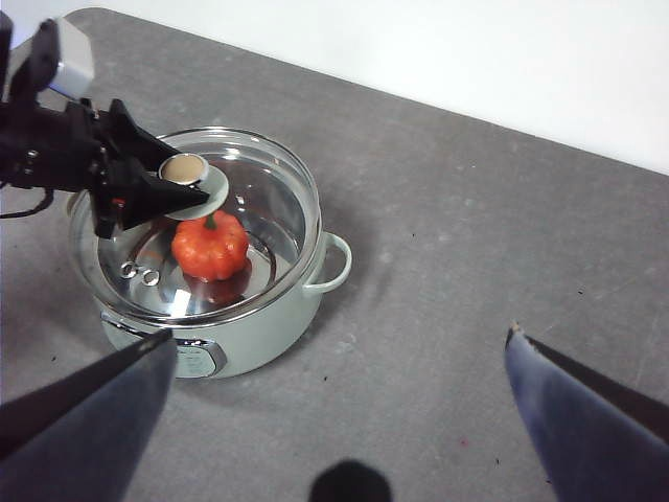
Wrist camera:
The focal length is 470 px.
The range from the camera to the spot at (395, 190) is 0.71 meters.
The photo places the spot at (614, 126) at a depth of 0.74 meters.
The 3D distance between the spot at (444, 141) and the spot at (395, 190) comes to 0.15 meters.
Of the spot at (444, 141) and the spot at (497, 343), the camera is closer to the spot at (497, 343).
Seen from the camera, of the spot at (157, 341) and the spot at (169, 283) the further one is the spot at (169, 283).
